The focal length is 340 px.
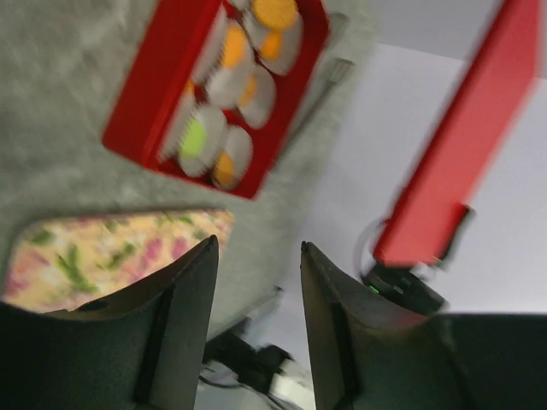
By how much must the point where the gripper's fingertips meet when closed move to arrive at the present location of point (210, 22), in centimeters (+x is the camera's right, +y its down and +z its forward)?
(-4.2, -16.2, 10.9)

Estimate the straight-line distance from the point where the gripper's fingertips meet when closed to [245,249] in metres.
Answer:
0.494

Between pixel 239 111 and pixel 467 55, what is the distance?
2.008ft

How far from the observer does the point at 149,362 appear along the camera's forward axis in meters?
0.067

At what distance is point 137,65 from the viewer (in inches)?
10.87

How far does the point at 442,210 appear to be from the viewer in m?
0.325

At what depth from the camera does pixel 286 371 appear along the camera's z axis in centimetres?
64.6

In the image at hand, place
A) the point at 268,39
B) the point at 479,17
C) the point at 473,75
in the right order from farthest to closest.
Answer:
the point at 479,17 → the point at 268,39 → the point at 473,75

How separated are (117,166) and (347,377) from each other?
0.994ft

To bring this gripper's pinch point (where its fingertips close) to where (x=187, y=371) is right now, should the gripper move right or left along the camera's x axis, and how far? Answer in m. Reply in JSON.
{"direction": "left", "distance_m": 0.019}

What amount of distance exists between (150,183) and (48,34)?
0.536 ft

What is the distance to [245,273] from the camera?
2.261 feet

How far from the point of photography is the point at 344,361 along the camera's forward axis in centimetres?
6.2

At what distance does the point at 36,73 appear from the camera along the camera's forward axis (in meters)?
0.223

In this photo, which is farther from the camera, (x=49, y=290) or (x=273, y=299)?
(x=273, y=299)

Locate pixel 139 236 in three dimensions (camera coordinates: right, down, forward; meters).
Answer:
(-0.146, 0.032, 0.366)

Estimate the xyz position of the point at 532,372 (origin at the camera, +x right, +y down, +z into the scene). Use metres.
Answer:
(0.023, 0.015, 0.030)

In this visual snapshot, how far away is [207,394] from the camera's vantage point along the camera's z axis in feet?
2.524

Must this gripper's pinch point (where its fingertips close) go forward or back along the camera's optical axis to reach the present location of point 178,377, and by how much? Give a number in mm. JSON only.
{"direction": "back", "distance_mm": 61}

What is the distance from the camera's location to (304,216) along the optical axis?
0.870m

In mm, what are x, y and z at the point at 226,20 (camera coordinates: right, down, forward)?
(-44, -177, 316)

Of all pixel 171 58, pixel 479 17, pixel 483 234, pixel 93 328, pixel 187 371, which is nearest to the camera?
pixel 93 328

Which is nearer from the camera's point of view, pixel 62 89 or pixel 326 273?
pixel 326 273

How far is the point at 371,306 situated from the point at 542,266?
84.8 cm

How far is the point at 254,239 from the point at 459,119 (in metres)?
0.457

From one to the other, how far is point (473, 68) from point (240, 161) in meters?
0.280

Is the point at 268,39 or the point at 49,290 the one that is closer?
the point at 49,290
